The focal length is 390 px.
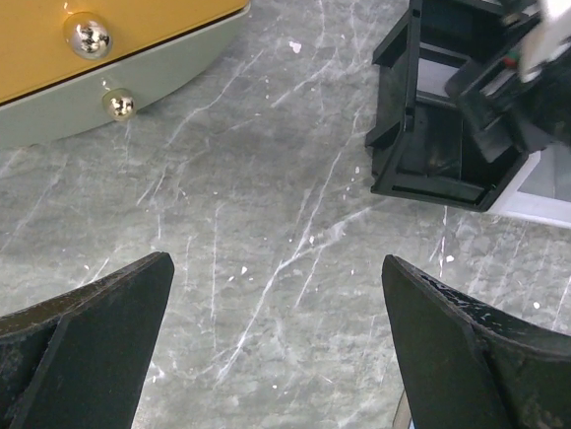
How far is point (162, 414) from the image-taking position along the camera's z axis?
1.004ft

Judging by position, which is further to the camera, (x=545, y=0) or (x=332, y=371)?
(x=332, y=371)

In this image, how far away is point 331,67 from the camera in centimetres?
38.5

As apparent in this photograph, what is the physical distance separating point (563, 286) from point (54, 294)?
494 mm

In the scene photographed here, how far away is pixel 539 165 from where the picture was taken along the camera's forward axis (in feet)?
1.393

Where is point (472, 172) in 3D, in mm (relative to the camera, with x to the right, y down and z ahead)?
(186, -42, 380)

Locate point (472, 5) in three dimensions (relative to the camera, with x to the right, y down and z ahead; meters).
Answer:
(0.167, -0.187, 0.340)

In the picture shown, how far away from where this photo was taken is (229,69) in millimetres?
361

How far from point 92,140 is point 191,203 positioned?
0.320 feet

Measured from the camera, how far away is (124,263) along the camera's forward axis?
316mm

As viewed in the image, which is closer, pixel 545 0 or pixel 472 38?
pixel 545 0

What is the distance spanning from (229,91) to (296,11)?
0.113 metres

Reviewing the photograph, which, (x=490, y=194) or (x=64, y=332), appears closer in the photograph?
(x=64, y=332)

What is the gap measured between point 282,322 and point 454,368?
0.260m

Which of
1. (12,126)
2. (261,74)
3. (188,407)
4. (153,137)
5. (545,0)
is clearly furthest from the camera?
(261,74)

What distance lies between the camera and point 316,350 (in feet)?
1.114

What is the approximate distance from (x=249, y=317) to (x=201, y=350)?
1.88 inches

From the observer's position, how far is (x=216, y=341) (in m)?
0.323

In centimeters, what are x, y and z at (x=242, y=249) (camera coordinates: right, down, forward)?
(-3.7, 3.0, 33.9)

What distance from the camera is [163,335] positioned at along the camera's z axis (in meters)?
0.315

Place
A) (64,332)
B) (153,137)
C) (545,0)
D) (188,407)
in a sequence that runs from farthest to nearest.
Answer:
(153,137) → (188,407) → (545,0) → (64,332)

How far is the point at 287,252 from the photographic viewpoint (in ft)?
1.139

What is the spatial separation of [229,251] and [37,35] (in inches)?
7.96
